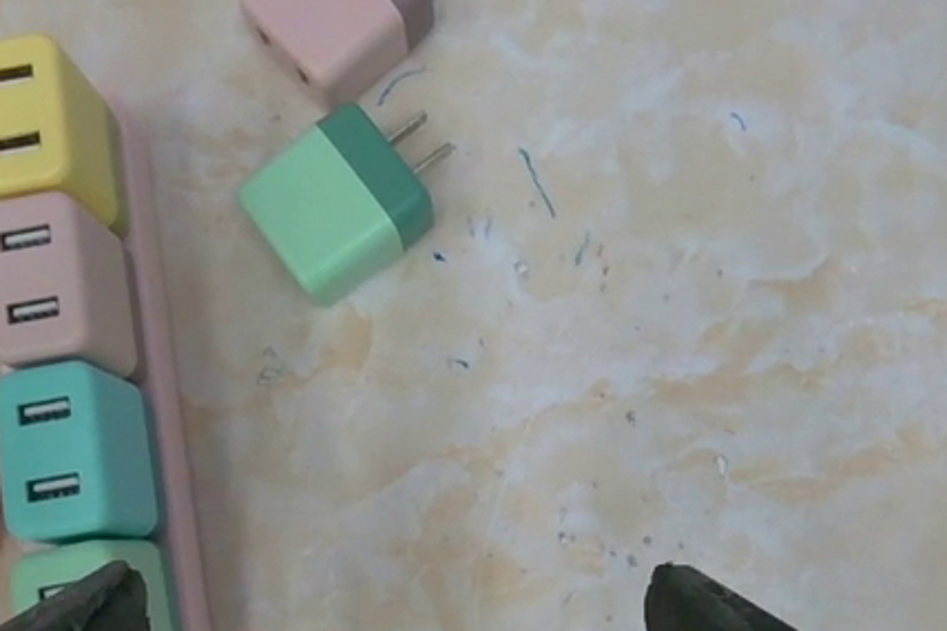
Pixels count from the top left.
If the green plug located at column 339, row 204 is dragged toward the teal charger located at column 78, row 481, which side of the green plug trails, left or right?
right
In the camera's view, should the gripper head right or left to get from the green plug to the teal charger?
left
